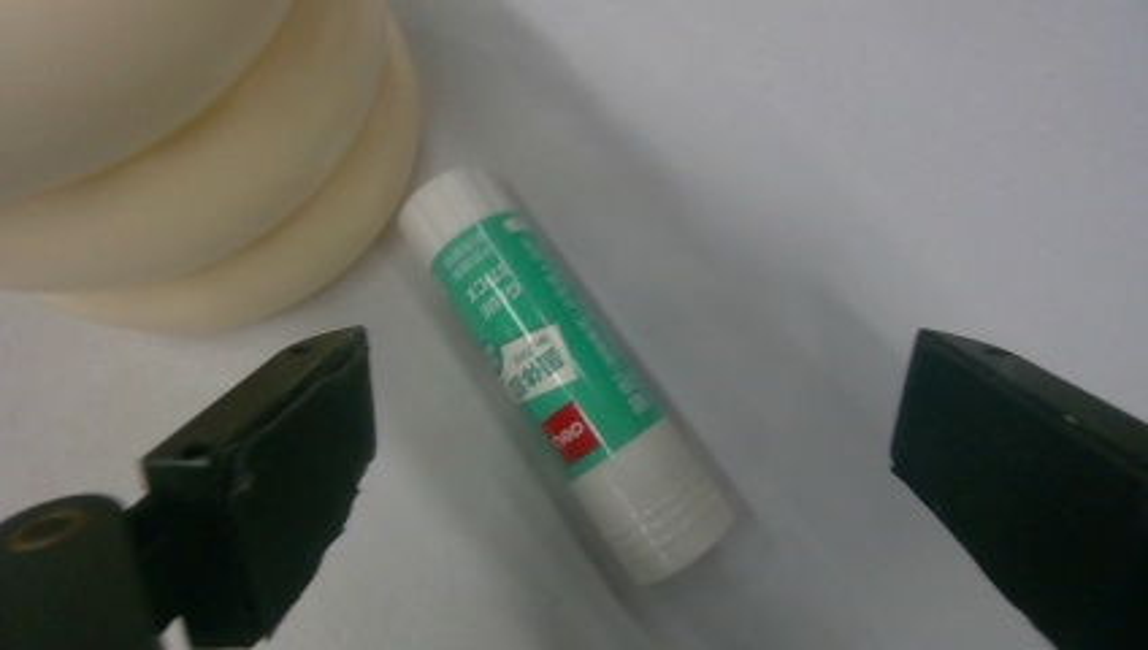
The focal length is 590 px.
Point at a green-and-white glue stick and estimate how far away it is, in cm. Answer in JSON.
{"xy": [569, 369], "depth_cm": 11.9}
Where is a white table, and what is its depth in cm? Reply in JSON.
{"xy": [843, 163], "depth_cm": 15.9}
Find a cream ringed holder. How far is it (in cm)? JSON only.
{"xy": [204, 177], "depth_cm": 8.7}
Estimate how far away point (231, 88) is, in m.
0.082
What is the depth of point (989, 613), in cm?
13.5
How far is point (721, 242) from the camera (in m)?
0.153
